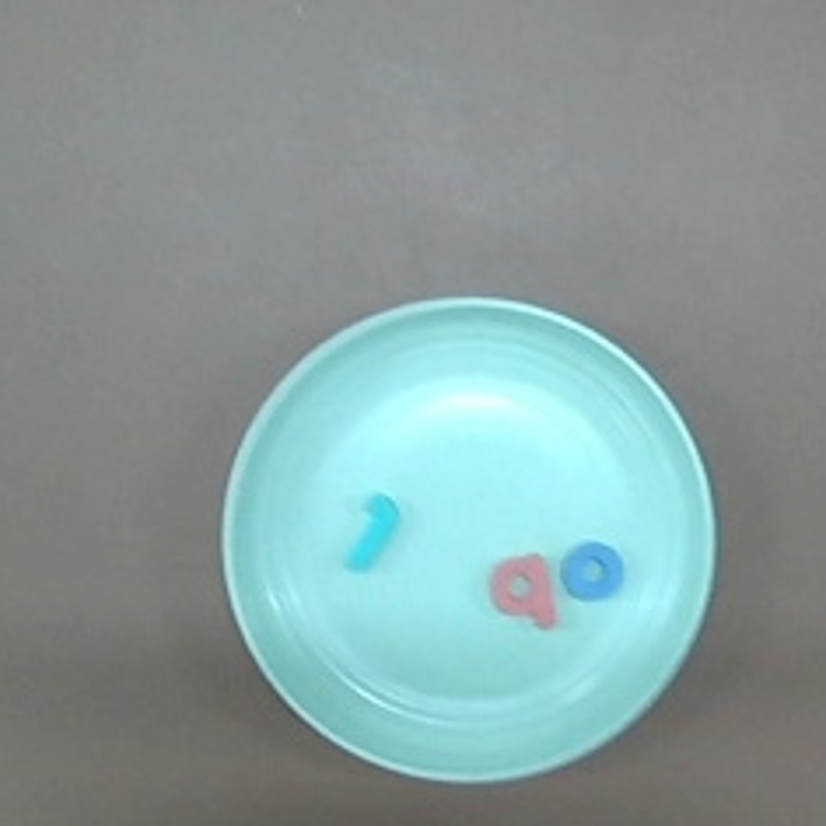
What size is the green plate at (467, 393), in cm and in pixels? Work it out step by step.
Actual span ≈ 20.0 cm
Edge pixels: (222, 540), (715, 540)
Span in the image = 715 − 222 = 493 px
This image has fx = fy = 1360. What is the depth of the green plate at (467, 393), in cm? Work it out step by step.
Depth = focal length × actual span ÷ span in the image = 1360 × 20.0 ÷ 493 = 55.2 cm
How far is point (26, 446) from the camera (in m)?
0.56
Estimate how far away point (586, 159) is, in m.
0.56
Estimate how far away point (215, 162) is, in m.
0.55
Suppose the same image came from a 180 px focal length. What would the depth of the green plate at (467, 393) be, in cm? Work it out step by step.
Depth = focal length × actual span ÷ span in the image = 180 × 20.0 ÷ 493 = 7.3 cm
